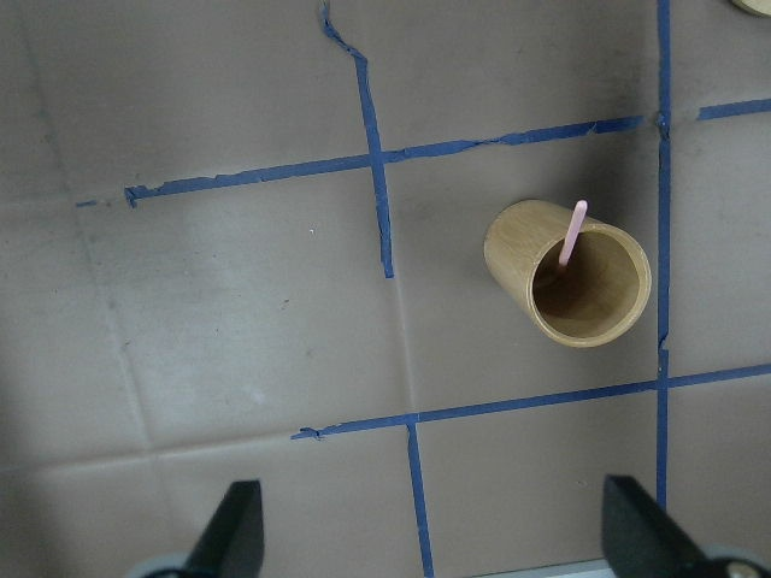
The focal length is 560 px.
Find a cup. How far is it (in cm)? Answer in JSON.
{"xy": [587, 301], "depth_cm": 42.0}
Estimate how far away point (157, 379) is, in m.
0.501
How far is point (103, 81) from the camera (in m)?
0.430
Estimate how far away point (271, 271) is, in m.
0.476
